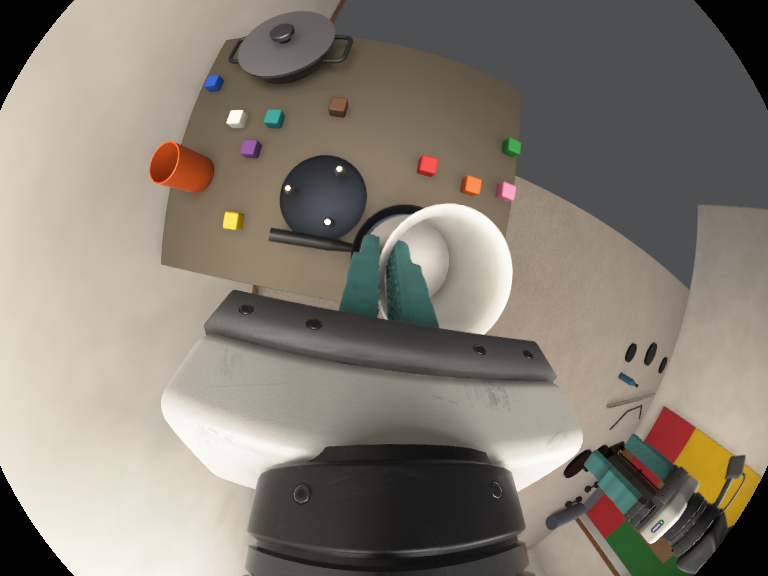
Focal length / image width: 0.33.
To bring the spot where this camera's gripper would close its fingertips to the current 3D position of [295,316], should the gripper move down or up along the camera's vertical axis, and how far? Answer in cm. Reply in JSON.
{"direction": "down", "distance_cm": 3.4}

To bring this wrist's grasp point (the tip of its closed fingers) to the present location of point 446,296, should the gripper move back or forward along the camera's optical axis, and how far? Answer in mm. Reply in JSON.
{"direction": "forward", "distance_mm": 69}

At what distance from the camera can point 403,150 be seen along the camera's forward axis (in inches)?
16.08

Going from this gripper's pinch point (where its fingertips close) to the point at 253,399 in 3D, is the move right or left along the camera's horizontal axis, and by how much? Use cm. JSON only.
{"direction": "left", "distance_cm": 2.5}

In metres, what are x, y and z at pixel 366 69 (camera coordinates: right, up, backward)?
(-0.034, 0.424, -0.367)

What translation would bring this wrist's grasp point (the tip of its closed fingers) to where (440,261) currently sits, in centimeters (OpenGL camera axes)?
(6.3, 0.4, -9.1)

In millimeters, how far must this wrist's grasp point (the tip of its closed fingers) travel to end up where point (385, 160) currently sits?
300

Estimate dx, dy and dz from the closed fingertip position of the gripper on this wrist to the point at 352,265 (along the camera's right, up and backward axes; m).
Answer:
(-0.015, -0.014, 0.056)

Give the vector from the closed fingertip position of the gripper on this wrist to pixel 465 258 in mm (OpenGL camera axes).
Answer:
(78, 2, -48)

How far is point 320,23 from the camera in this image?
28.4 centimetres

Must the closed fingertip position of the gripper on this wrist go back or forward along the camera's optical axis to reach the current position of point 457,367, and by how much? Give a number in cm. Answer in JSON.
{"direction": "back", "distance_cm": 11.8}

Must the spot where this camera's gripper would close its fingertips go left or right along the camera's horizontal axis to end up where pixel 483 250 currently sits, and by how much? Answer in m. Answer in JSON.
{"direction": "right", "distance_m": 0.079}

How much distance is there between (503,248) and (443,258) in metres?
0.111

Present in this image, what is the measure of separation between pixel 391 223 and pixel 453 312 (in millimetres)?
94

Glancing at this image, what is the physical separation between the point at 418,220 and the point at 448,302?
108 millimetres

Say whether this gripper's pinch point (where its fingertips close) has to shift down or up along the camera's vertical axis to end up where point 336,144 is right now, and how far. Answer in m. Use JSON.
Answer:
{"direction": "up", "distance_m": 0.227}

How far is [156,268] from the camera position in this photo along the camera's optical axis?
1.419 ft

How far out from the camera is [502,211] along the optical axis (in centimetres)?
44.6

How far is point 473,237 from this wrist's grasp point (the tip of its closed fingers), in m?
0.074

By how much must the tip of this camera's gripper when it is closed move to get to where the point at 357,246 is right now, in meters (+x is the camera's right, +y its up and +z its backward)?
(-0.043, 0.043, -0.231)
